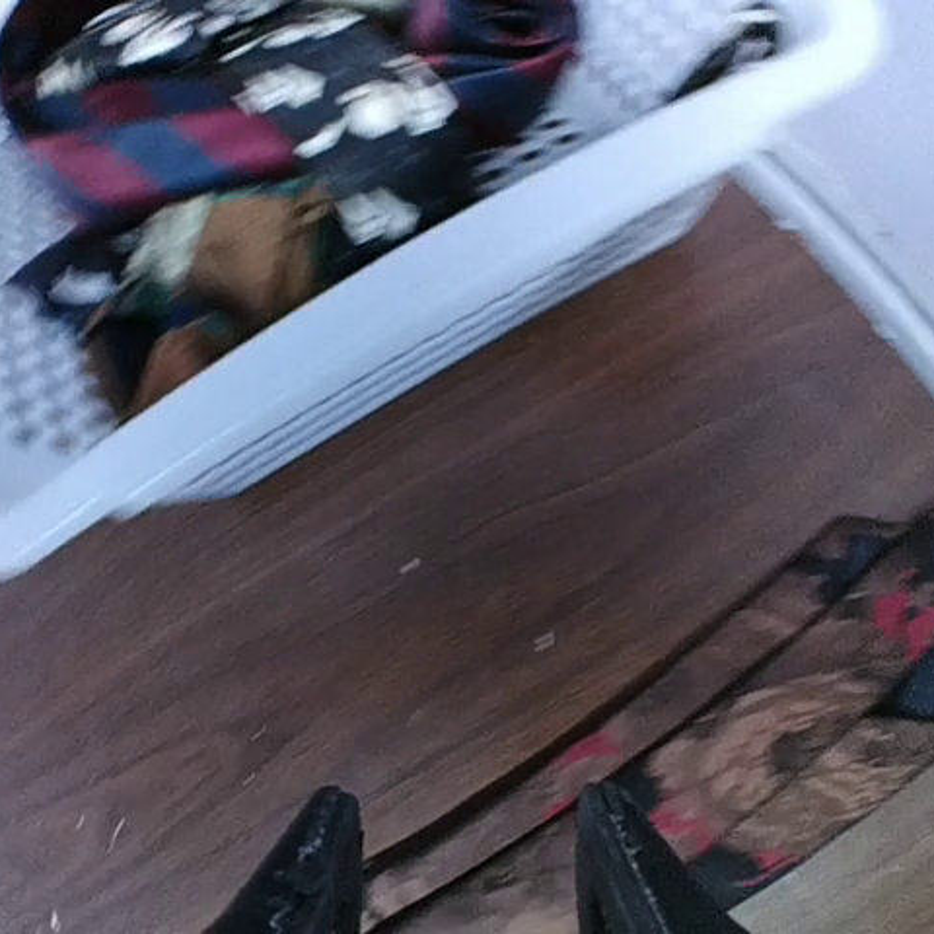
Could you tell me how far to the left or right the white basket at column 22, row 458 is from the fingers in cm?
For the white basket at column 22, row 458: 11.5 centimetres to the left.
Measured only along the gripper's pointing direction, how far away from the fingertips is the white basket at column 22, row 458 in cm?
7.4 centimetres in the pointing direction.
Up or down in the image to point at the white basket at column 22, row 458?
Move the hand up.
